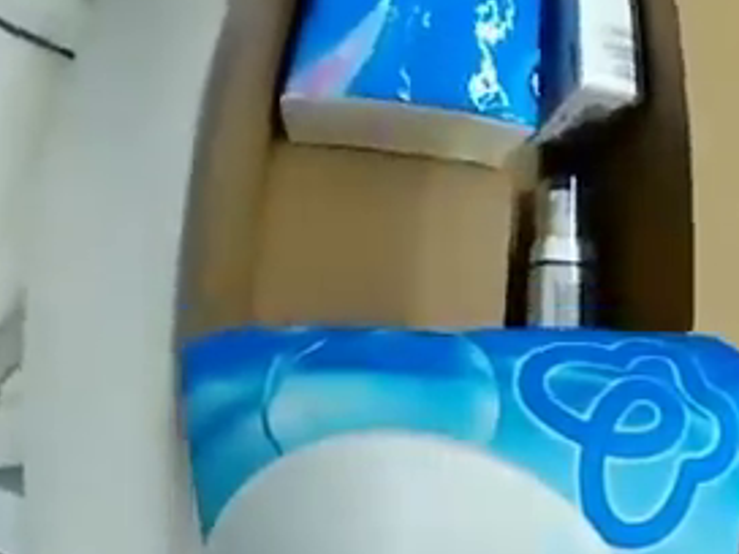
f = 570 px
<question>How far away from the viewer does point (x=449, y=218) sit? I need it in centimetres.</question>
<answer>25.9</answer>
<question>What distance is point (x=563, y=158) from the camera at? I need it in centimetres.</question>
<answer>26.6</answer>
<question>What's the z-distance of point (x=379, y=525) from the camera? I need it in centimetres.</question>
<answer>6.1</answer>
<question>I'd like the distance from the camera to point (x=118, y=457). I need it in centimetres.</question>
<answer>24.3</answer>
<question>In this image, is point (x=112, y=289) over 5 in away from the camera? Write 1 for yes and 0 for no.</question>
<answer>1</answer>
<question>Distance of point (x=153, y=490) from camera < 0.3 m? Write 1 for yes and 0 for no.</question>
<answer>1</answer>
